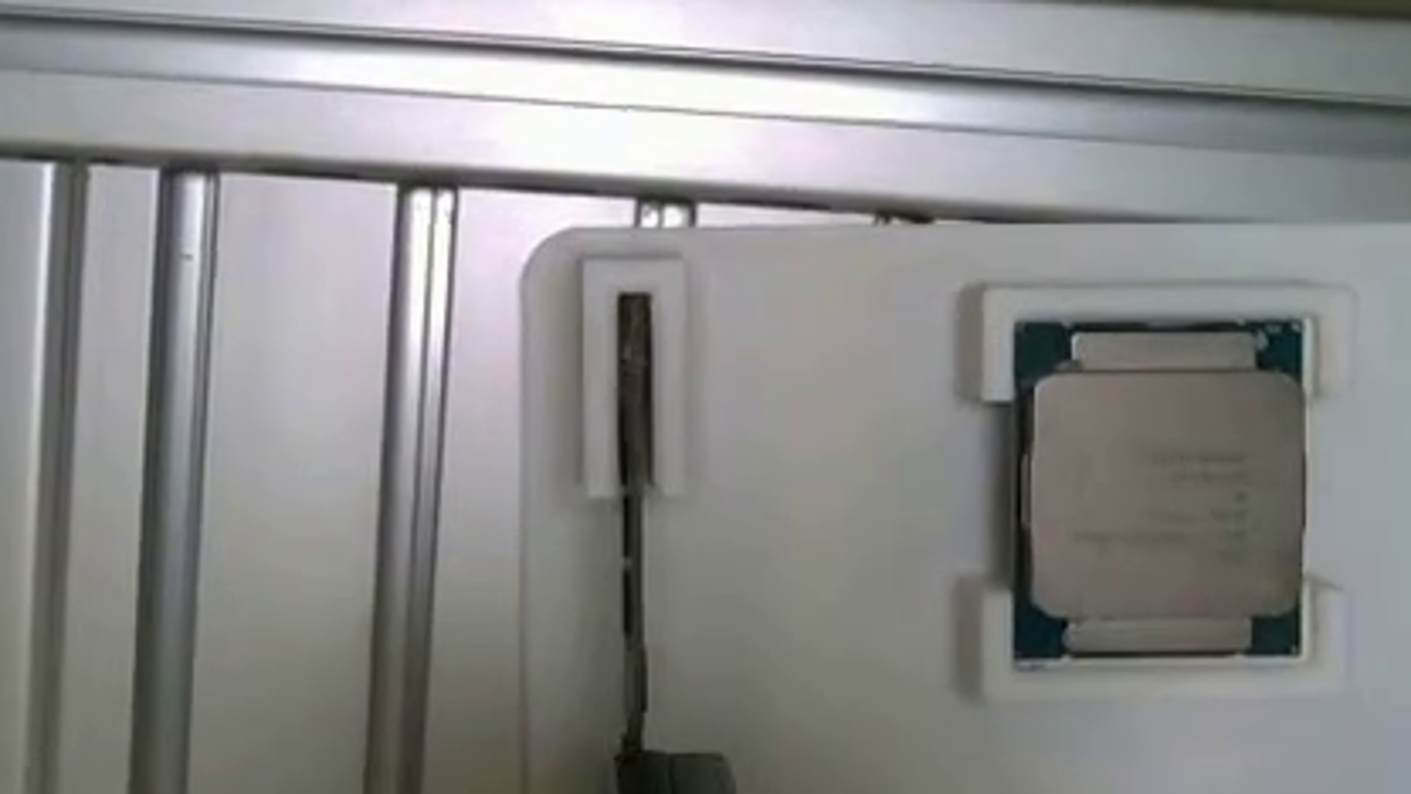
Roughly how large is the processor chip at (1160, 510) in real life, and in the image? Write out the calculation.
Actual size: about 5.0 cm
Edges: (1160, 327), (1160, 653)
Size in pixels = 653 - 327 = 326 px
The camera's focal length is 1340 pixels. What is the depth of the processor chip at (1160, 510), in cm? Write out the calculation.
Distance from the camera = focal length * actual size / size in pixels = 1340 * 5.0 / 326 = 20.6 cm
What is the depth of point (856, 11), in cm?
22.2
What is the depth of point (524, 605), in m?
0.220
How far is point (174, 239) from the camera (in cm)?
22.2
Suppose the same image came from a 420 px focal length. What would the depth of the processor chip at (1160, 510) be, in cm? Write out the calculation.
Distance from the camera = focal length * actual size / size in pixels = 420 * 5.0 / 326 = 6.4 cm
